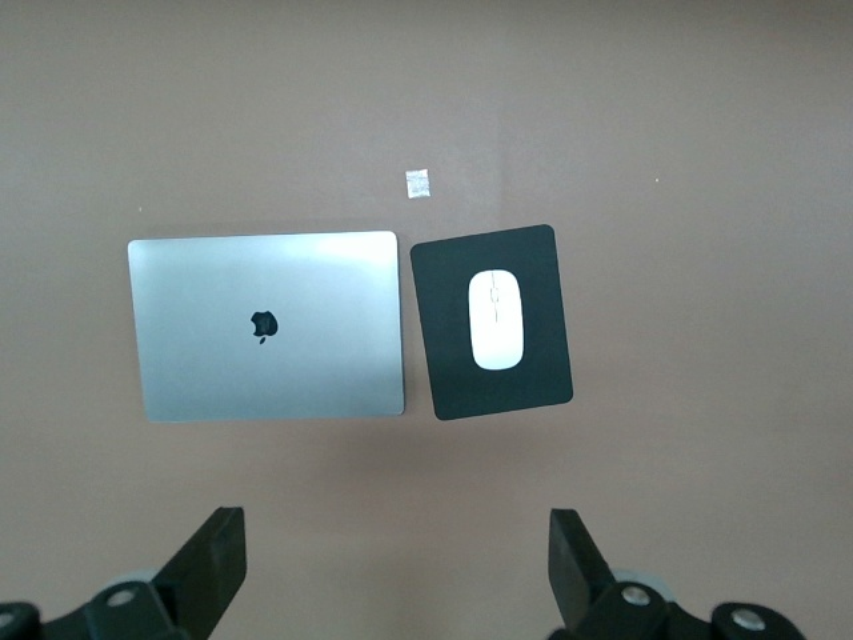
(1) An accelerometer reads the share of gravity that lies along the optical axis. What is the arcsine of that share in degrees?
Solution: 83 deg
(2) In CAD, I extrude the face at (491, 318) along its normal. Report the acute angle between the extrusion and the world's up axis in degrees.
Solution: 0 deg
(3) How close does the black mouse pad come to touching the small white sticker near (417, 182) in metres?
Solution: 0.048 m
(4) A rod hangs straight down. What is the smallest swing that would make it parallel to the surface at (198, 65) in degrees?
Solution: 90 deg
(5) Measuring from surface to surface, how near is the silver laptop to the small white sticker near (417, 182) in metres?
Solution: 0.045 m
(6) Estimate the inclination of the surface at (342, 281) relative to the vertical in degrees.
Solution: 89 deg
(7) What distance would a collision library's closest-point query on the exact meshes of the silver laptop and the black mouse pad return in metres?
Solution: 0.017 m
